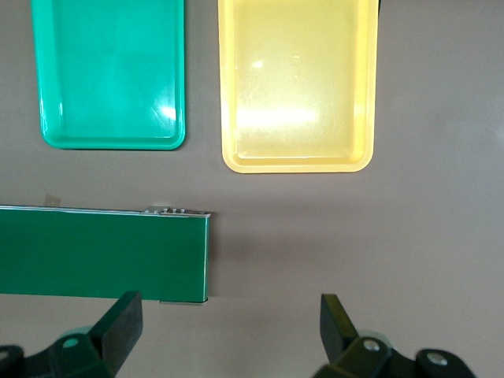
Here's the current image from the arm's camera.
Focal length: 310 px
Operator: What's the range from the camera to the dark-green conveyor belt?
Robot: 0.510 m.
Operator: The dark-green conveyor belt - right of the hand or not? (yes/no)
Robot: No.
